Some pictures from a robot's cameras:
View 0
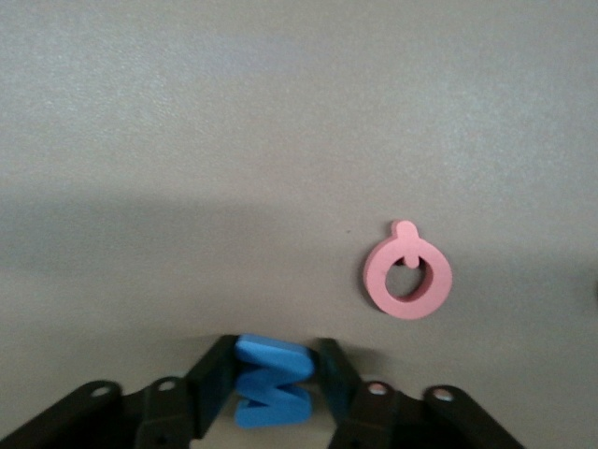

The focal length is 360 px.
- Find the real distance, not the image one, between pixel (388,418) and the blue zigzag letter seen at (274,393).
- About 62 mm, straight-line.
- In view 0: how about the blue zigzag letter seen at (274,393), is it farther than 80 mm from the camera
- Yep
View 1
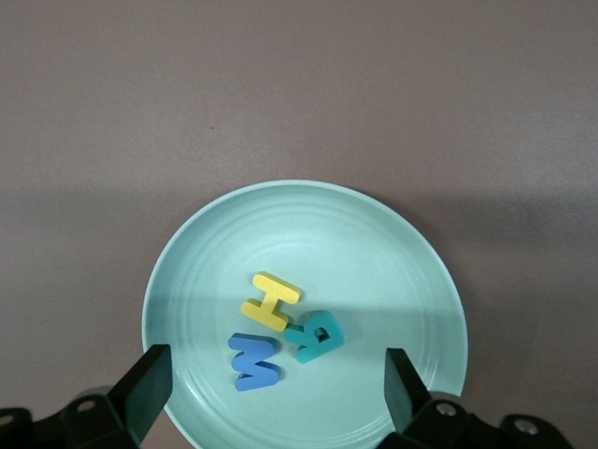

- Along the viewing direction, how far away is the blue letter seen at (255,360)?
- Its depth is about 242 mm.
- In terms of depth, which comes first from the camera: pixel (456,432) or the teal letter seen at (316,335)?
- Pixel (456,432) is closer to the camera.
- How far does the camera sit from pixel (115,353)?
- Looks like 268 mm.
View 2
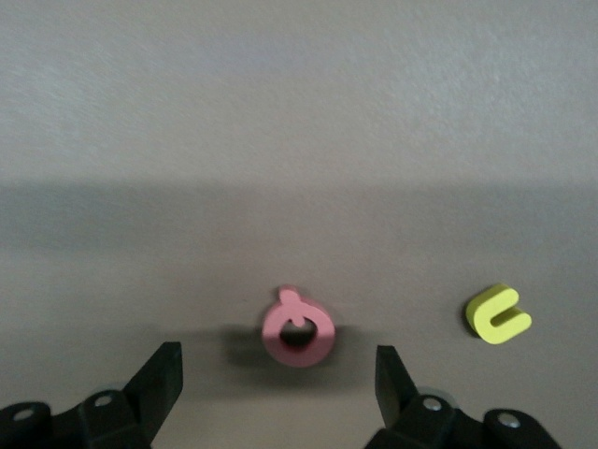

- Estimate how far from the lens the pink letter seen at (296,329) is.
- 171 mm from the camera.
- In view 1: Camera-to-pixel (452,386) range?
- 209 mm, roughly.
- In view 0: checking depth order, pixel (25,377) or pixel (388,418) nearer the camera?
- The closer one is pixel (388,418).
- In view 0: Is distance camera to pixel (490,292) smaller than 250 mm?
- Yep
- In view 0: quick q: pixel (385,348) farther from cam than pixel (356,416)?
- Yep
